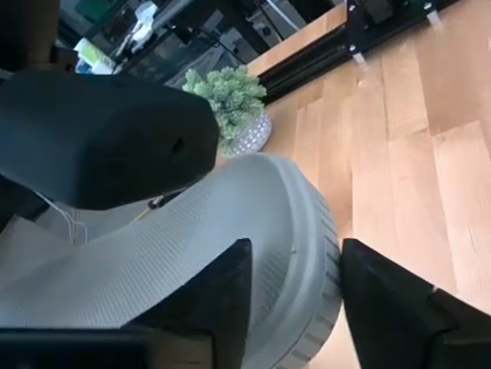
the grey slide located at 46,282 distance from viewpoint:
17.4 cm
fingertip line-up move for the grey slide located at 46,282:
left by 11.1 cm, down by 4.4 cm
